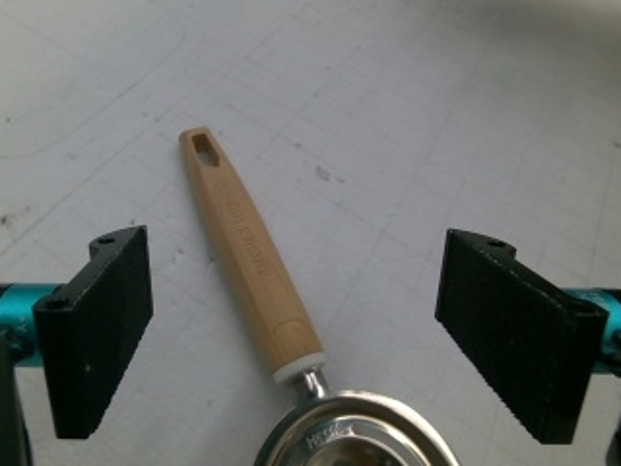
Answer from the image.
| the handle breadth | 0.8 in |
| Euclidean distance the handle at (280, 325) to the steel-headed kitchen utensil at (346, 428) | 1.6 in |
